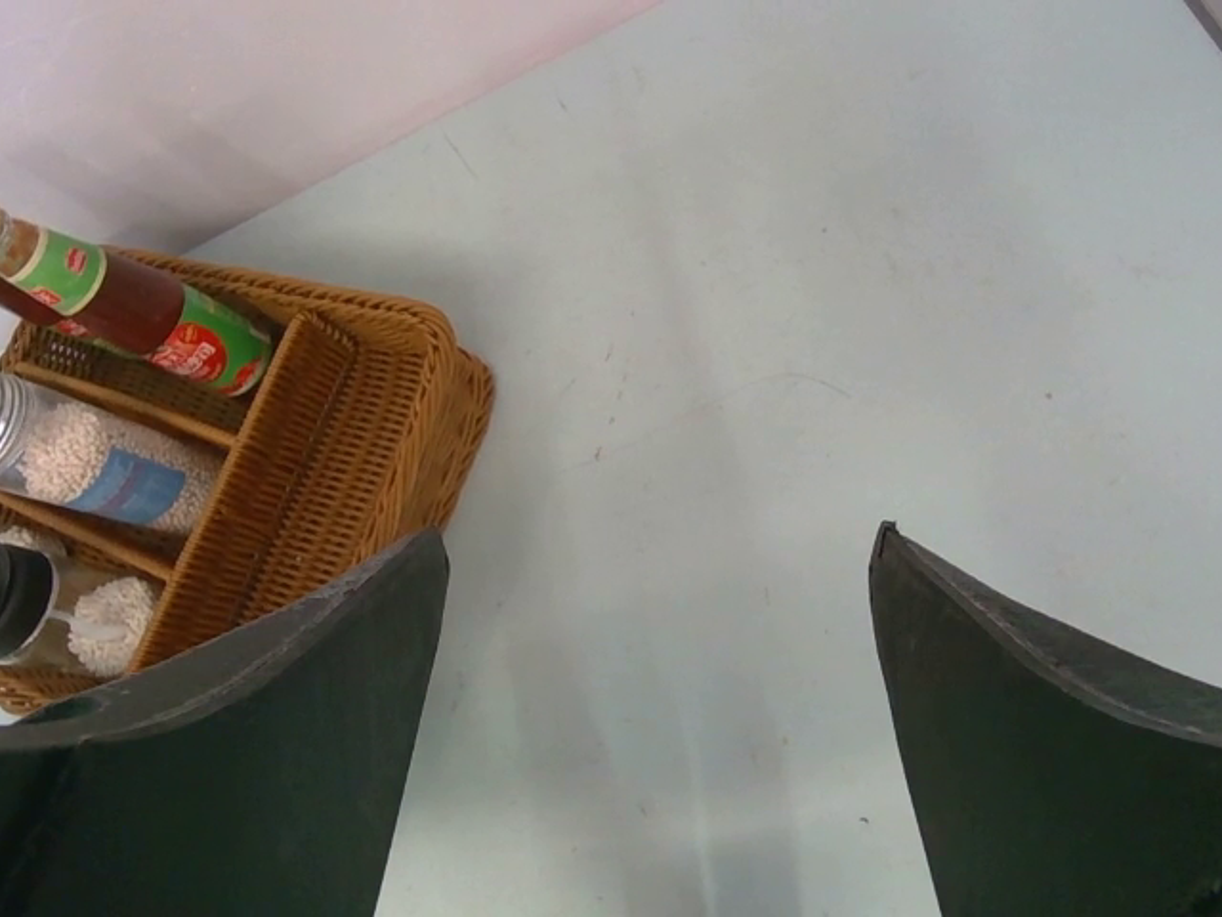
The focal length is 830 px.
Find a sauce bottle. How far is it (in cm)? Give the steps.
Location: (147, 314)
Edge pixels: (86, 327), (120, 256)
Span in the image = sqrt((120 - 86)**2 + (327 - 256)**2) = 79 px
Actual span ~ 4.4 cm
Distance from the camera = focal length * actual span / span in the image = 830 * 4.4 / 79 = 46.2 cm
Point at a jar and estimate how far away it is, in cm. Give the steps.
Location: (18, 438)
Edge pixels: (57, 505), (87, 406)
Span in the image = sqrt((87 - 57)**2 + (505 - 406)**2) = 103 px
Actual span ~ 5.7 cm
Distance from the camera = focal length * actual span / span in the image = 830 * 5.7 / 103 = 45.9 cm
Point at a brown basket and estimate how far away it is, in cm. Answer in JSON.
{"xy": [350, 444], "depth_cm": 52.2}
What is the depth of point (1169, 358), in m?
0.369
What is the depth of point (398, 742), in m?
0.121
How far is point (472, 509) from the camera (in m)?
0.478
